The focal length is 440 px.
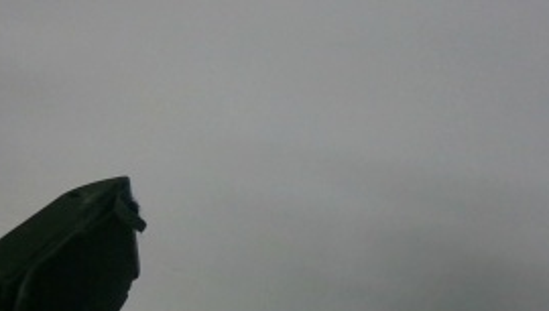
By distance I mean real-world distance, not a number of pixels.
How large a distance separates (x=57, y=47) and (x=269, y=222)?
0.701ft

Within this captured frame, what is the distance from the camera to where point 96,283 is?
0.246 ft

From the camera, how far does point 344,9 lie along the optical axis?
10.72 inches

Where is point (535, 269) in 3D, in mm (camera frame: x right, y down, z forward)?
(106, 46, 171)

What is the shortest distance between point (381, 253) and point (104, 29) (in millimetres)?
247

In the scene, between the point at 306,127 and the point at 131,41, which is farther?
the point at 131,41

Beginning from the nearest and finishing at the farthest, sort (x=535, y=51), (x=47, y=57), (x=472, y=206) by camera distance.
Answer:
(x=472, y=206)
(x=535, y=51)
(x=47, y=57)

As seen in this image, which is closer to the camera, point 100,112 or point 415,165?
point 415,165

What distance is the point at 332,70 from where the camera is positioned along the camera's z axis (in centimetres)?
25.0

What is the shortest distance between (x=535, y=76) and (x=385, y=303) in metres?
0.139

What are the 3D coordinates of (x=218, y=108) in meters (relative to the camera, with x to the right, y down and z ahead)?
(-0.031, -0.027, 0.256)

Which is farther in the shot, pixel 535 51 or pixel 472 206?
pixel 535 51

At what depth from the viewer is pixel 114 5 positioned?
33.2cm

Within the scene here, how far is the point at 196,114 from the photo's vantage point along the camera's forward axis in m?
0.258

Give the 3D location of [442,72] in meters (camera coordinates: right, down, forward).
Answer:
(0.090, -0.045, 0.231)

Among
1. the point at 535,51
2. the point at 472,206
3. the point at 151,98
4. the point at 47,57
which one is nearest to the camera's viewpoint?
the point at 472,206

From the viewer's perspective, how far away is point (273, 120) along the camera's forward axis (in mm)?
242

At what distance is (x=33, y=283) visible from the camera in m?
0.061

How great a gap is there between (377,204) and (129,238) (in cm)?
13.9

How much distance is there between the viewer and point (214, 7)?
304mm

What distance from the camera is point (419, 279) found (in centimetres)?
18.0

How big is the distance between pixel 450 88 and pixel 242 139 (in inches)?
4.44

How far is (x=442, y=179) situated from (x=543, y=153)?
0.048 meters
